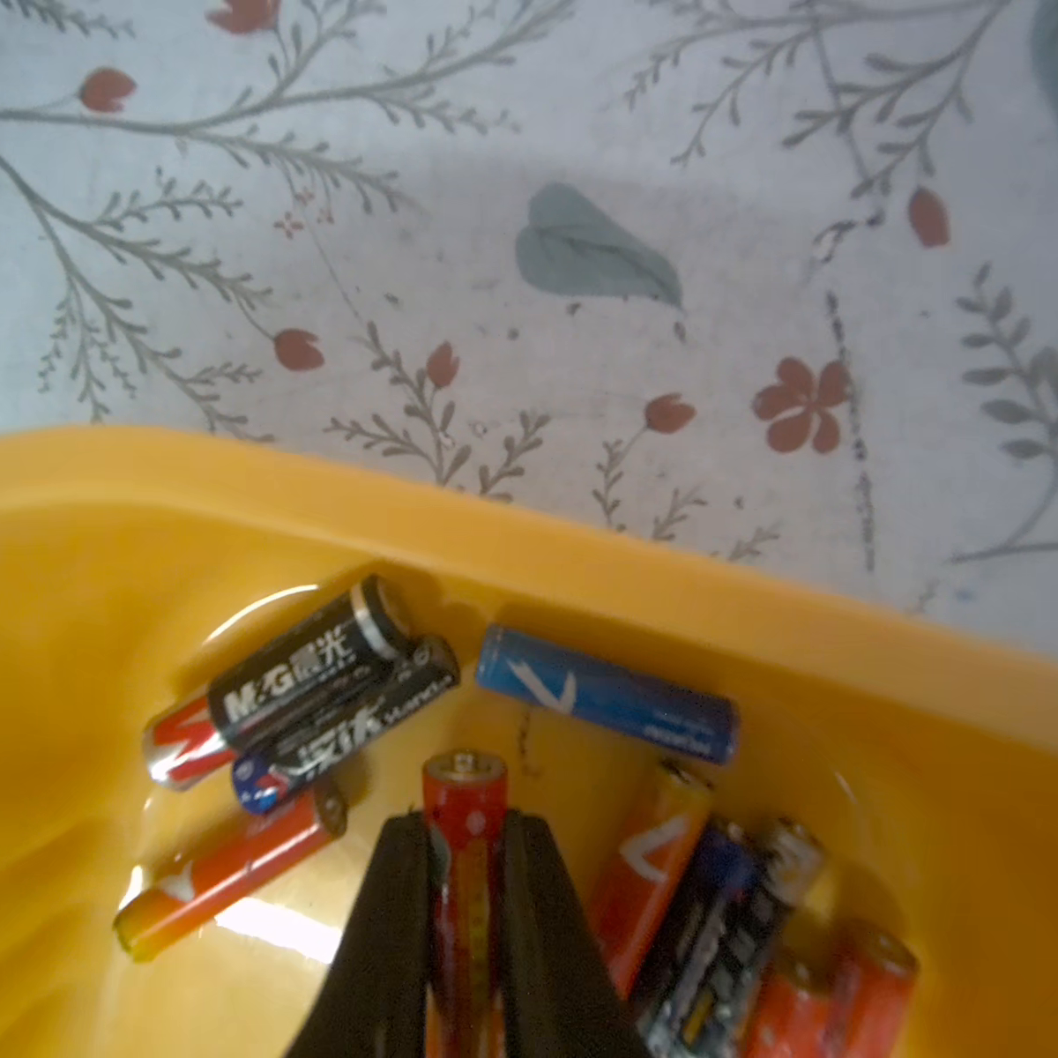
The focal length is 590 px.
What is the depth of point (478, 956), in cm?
7.5
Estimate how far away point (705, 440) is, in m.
0.108
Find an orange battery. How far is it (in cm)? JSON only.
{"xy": [674, 806], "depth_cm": 9.9}
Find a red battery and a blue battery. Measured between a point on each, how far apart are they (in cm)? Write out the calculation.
Red battery: pixel (874, 960), depth: about 9.6 cm
Blue battery: pixel (562, 681), depth: about 9.8 cm
Gap across the image: about 6.6 cm
Depth gap = 9.8 - 9.6 = 0.2 cm
Straight-line distance = sqrt(gap across the image^2 + depth gap^2) = sqrt(6.6^2 + 0.2^2) = 6.6 cm
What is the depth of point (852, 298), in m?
0.106
